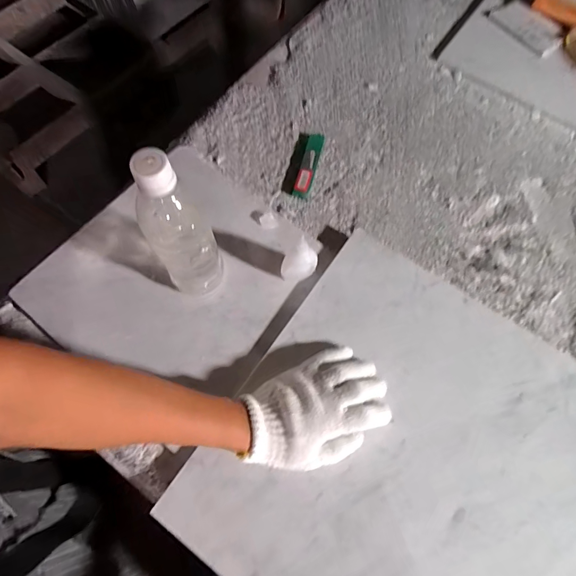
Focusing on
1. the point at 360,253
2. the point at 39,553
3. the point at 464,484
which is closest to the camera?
the point at 39,553

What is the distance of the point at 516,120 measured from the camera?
1.999 feet

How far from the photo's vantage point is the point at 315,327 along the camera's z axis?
450 millimetres

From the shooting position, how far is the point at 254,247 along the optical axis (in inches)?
19.82

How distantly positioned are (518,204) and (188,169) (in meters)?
0.489

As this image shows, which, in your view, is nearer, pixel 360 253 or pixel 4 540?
pixel 4 540

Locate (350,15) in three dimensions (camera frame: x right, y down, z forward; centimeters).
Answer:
(11.7, -50.8, 70.3)

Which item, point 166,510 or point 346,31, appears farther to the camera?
point 346,31

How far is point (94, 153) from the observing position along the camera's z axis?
5.045ft

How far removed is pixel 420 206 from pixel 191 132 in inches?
14.49

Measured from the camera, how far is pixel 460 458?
15.92 inches

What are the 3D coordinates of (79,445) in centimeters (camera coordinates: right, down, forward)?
(-15.2, 11.5, 27.5)

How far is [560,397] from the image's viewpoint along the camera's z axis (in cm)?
42.5

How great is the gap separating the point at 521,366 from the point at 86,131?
5.567ft

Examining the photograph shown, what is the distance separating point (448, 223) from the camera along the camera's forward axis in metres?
0.538

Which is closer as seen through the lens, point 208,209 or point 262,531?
point 262,531

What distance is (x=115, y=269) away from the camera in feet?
1.610

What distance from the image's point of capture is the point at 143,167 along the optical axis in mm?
292

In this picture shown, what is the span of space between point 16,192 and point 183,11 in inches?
41.87

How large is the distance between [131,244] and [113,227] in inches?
1.46

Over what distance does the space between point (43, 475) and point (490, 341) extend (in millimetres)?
560

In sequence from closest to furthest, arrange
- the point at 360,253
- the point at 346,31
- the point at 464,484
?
1. the point at 464,484
2. the point at 360,253
3. the point at 346,31

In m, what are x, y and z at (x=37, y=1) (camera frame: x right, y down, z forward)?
(-1.235, -1.416, 1.862)
